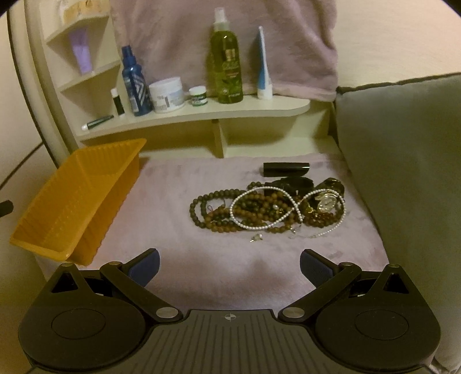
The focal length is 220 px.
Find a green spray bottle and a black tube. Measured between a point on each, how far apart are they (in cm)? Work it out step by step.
Green spray bottle: pixel (226, 63), depth ≈ 31.5 cm
Black tube: pixel (286, 169), depth ≈ 34.3 cm
Gap in the image plane ≈ 20.6 cm
Depth gap = 34.3 − 31.5 = 2.8 cm
Distance = √(gap in the image plane² + depth gap²) = √(20.6² + 2.8²) = 20.8 cm
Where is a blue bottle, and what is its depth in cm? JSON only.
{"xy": [133, 83], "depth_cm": 34.7}
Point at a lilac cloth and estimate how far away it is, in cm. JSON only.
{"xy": [178, 230], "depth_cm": 29.5}
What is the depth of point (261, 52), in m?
0.30
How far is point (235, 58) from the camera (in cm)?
31.3
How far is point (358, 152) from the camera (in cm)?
29.1
